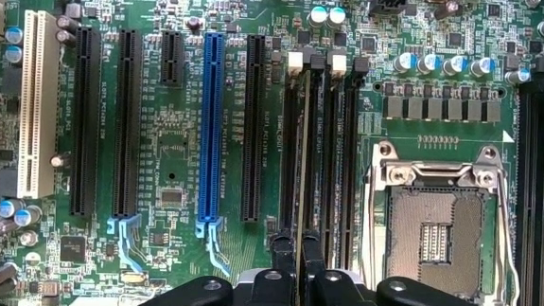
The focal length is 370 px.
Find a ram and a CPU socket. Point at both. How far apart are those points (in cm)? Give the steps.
Ram: pixel (301, 166), depth: about 18.4 cm
CPU socket: pixel (436, 233), depth: about 19.0 cm
Difference across the image: about 7.8 cm
Depth difference = 19.0 - 18.4 = 0.6 cm
Distance = sqrt(difference across the image^2 + depth difference^2) = sqrt(7.8^2 + 0.6^2) = 7.8 cm
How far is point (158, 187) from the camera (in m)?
0.186
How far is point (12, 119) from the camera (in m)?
0.181
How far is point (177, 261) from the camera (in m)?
0.186
